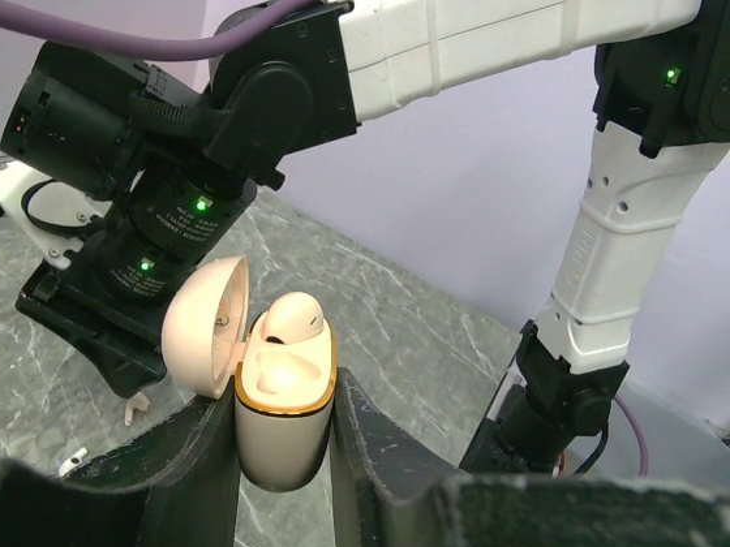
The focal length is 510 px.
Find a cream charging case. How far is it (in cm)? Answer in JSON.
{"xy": [284, 383], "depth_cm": 11.2}
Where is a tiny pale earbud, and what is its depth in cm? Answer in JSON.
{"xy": [293, 319], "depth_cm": 12.9}
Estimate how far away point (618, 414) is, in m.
0.643
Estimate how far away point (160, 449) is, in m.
0.085
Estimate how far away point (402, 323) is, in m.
0.669
